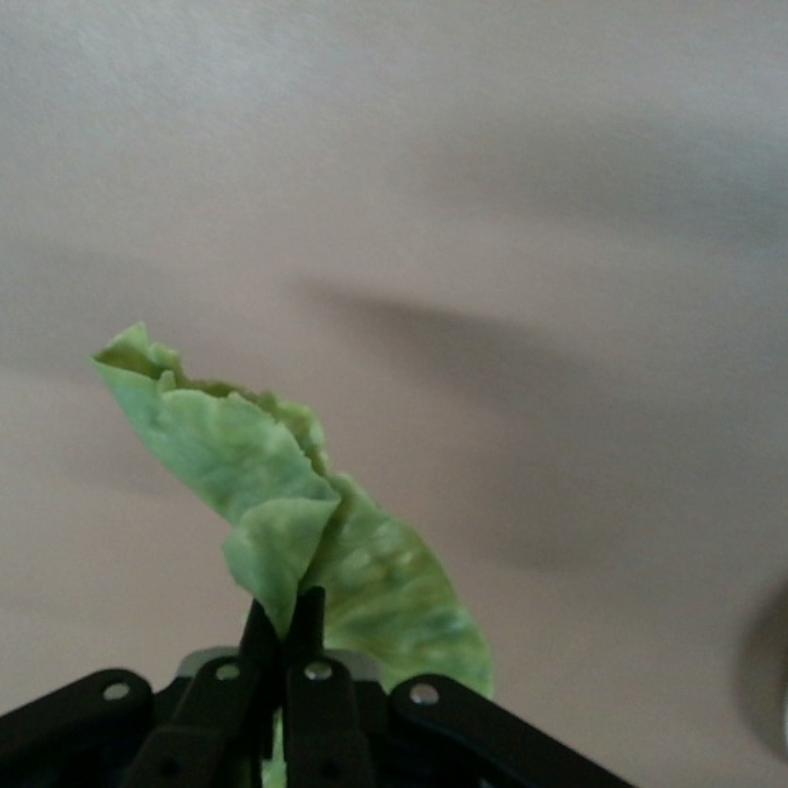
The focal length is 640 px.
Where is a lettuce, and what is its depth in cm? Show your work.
Position in the image: (248, 452)
Edges: (233, 573), (348, 478)
Span in the image = √((348 − 233)² + (573 − 478)²) = 149 px
True span ≈ 3.4 cm
Depth = focal length × true span ÷ span in the image = 640 × 3.4 ÷ 149 = 14.6 cm
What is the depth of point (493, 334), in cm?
27.6
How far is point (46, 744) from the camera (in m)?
0.097
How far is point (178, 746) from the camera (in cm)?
9.1
